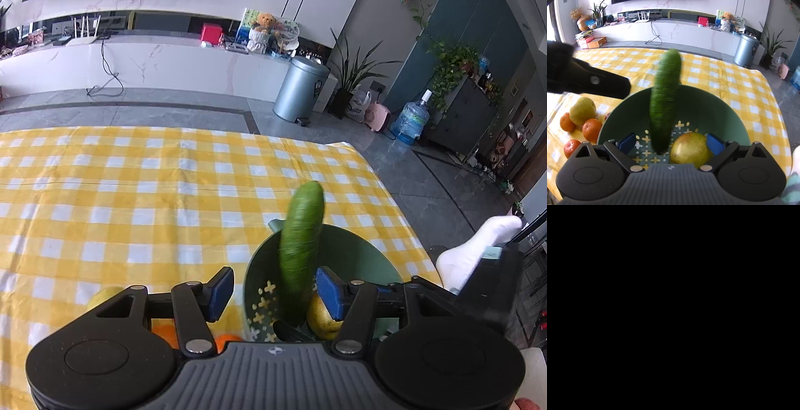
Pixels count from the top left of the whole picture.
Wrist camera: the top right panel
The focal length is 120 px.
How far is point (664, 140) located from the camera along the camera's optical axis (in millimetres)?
170

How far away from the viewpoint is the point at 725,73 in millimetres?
366

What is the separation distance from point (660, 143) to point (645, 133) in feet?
0.18

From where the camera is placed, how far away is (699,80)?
0.33 meters

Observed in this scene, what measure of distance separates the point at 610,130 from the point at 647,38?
1.72 metres

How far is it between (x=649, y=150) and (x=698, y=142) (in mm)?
97

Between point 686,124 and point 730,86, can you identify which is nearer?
point 686,124

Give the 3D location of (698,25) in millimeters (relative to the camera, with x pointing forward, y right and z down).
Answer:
(1272, 356, -1063)

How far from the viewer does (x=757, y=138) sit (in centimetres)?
21.4

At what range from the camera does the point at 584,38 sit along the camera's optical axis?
1.42m

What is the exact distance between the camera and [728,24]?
118.6 centimetres

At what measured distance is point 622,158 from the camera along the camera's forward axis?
0.210 feet

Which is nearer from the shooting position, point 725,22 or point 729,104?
point 729,104

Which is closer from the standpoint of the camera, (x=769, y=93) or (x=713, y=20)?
(x=769, y=93)

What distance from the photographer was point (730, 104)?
0.908 feet

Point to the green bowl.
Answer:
[728,110]

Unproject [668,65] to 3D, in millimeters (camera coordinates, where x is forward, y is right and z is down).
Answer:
(134, -4, -48)

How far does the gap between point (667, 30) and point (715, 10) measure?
2.524 feet
